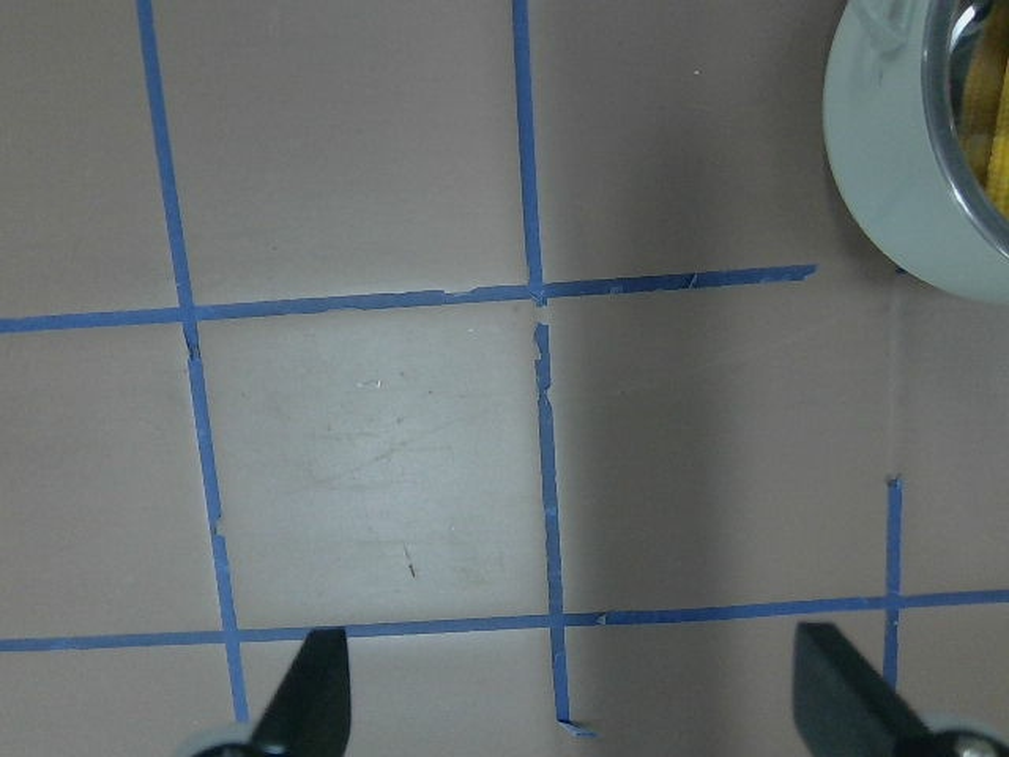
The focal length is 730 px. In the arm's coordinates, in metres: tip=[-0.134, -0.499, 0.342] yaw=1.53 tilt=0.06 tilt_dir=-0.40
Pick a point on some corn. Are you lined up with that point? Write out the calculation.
Corn: pixel (982, 87)
Spot straight below the gripper: (537, 383)
Offset right in the picture ≈ 0.261 m
Offset up in the picture ≈ 0.183 m
Picture right, in the arm's axes = (cos(yaw), sin(yaw)) = (cos(1.53), sin(1.53)) = (0.041, 0.999)
Picture up, in the arm's axes = (-sin(yaw), cos(yaw)) = (-0.999, 0.041)
Move = offset right · picture right + offset up · picture up = 0.261 · (0.041, 0.999) + 0.183 · (-0.999, 0.041) = (-0.172, 0.268) m
Target = tip + move = (-0.134, -0.499) + (-0.172, 0.268) = (-0.306, -0.231) m
Distance to move = √((-0.172)² + 0.268²) = 0.318 m
Lined up (within 0.02 m)? 0.318 ≥ 0.02, so no
